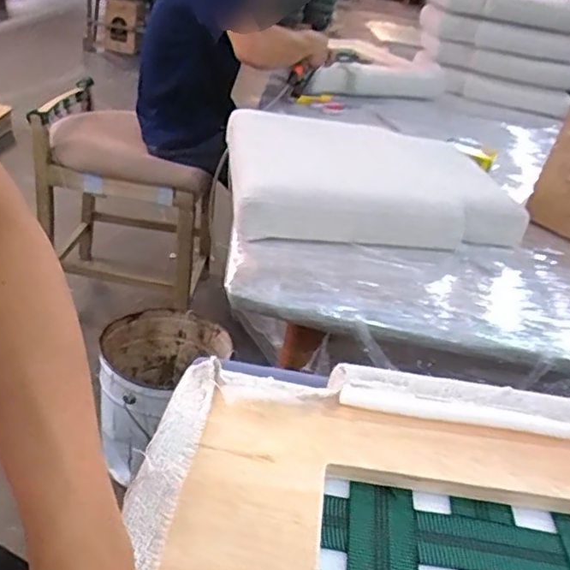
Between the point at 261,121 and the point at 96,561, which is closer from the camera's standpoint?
the point at 96,561

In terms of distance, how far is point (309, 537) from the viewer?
371 mm

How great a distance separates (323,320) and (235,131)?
583 mm

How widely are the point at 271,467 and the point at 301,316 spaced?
0.40m

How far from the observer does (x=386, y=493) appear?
16.95 inches

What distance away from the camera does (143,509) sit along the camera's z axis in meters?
0.37

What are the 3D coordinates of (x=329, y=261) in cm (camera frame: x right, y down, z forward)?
(6.5, -3.4, 89.5)

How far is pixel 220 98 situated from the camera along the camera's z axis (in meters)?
1.61

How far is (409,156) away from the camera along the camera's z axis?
1.20 meters

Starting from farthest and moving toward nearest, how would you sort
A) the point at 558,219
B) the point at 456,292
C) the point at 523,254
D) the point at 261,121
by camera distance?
the point at 261,121 → the point at 558,219 → the point at 523,254 → the point at 456,292

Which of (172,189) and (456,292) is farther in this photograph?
(172,189)

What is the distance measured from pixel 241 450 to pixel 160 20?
157.2 cm

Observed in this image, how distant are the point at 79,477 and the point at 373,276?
0.64m

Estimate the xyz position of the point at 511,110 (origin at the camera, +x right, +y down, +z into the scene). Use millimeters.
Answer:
(747, -574, 2089)

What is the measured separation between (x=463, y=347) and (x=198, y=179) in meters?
1.11

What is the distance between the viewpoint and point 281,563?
350mm

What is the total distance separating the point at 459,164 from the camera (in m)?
1.16

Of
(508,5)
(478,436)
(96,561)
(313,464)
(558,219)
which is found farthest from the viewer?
(508,5)

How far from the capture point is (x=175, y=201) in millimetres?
1727

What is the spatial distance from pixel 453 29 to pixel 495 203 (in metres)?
1.31

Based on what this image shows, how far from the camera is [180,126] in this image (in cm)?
171.8

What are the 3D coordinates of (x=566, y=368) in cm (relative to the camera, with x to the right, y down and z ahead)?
(36.6, 11.0, 80.7)

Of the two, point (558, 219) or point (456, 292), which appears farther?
point (558, 219)
